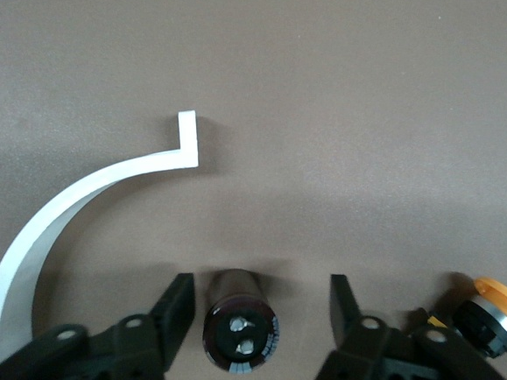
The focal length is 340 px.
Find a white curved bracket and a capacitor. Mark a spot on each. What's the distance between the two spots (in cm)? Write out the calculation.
White curved bracket: at (22, 262), depth ~ 13.5 cm
Capacitor: at (242, 334), depth ~ 13.1 cm
Offset in the image plane ~ 9.3 cm
Depth offset = 13.5 - 13.1 = 0.4 cm
Total distance = sqrt(offset in the image plane**2 + depth offset**2) = sqrt(9.3**2 + 0.4**2) = 9.3 cm
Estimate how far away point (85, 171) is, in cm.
16.2
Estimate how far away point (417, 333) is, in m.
0.108
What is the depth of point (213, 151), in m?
0.174
